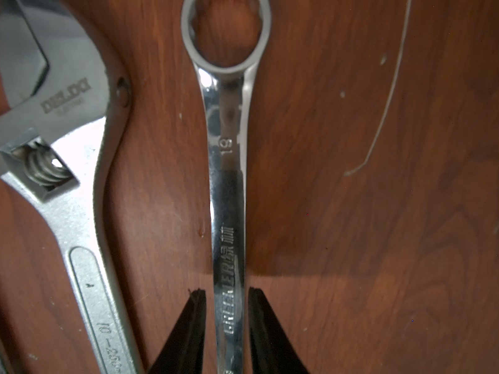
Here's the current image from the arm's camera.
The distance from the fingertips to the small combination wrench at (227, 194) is 4.9 centimeters.
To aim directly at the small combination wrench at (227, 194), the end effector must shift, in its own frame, up.
